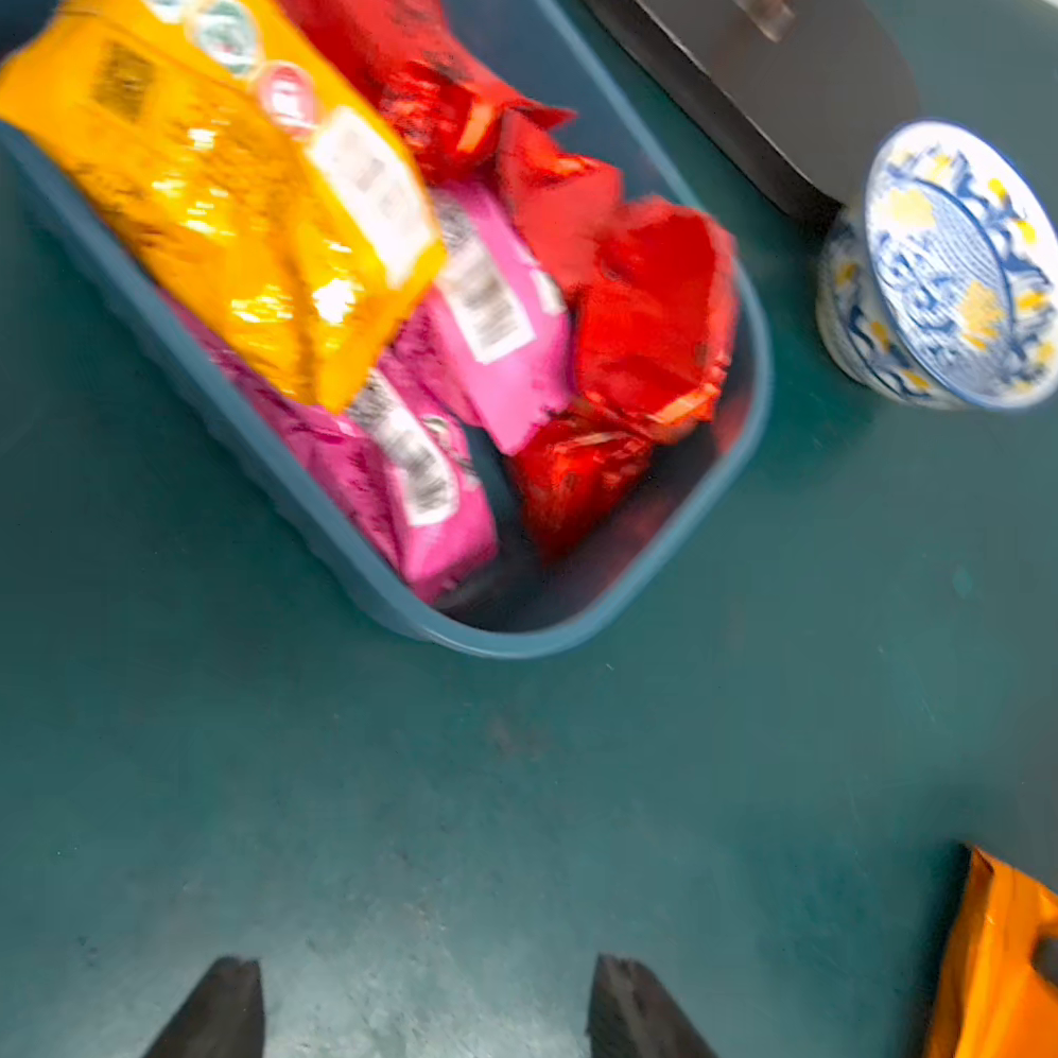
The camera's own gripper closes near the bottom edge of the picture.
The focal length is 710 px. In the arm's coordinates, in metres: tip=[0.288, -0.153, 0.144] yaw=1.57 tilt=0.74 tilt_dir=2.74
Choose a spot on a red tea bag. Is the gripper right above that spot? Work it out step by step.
Red tea bag: at (380, 33)
Where the gripper would land: (287, 871)
Offset right in the image ~ 0.009 m
Offset up in the image ~ 0.218 m
Image right, in the arm's axes = (cos(yaw), sin(yaw)) = (cos(1.57), sin(1.57)) = (0.001, 1.000)
Image up, in the arm's axes = (-sin(yaw), cos(yaw)) = (-1.000, 0.001)
Move = offset right * image right + offset up * image up = 0.009 * (0.001, 1.000) + 0.218 * (-1.000, 0.001) = (-0.218, 0.009) m
New position = tip + move = (0.288, -0.153) + (-0.218, 0.009) = (0.070, -0.144) m
Distance to move = sqrt((-0.218)**2 + 0.009**2) = 0.218 m
Lined up (within 0.02 m)? 0.218 >= 0.02, so no
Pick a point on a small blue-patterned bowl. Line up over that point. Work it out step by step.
Small blue-patterned bowl: at (946, 304)
Where the gripper would land: (287, 871)
Offset right in the image ~ 0.293 m
Offset up in the image ~ 0.225 m
Image right, in the arm's axes = (cos(yaw), sin(yaw)) = (cos(1.57), sin(1.57)) = (0.001, 1.000)
Image up, in the arm's axes = (-sin(yaw), cos(yaw)) = (-1.000, 0.001)
Move = offset right * image right + offset up * image up = 0.293 * (0.001, 1.000) + 0.225 * (-1.000, 0.001) = (-0.225, 0.293) m
New position = tip + move = (0.288, -0.153) + (-0.225, 0.293) = (0.063, 0.140) m
Distance to move = sqrt((-0.225)**2 + 0.293**2) = 0.369 m
Lined up before moving (within 0.02 m)? 0.369 >= 0.02, so no
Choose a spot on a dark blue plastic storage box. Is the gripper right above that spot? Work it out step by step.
Dark blue plastic storage box: at (529, 51)
Where the gripper would land: (287, 871)
Offset right in the image ~ 0.061 m
Offset up in the image ~ 0.242 m
Image right, in the arm's axes = (cos(yaw), sin(yaw)) = (cos(1.57), sin(1.57)) = (0.001, 1.000)
Image up, in the arm's axes = (-sin(yaw), cos(yaw)) = (-1.000, 0.001)
Move = offset right * image right + offset up * image up = 0.061 * (0.001, 1.000) + 0.242 * (-1.000, 0.001) = (-0.242, 0.061) m
New position = tip + move = (0.288, -0.153) + (-0.242, 0.061) = (0.046, -0.092) m
Distance to move = sqrt((-0.242)**2 + 0.061**2) = 0.250 m
Lined up (within 0.02 m)? 0.250 >= 0.02, so no
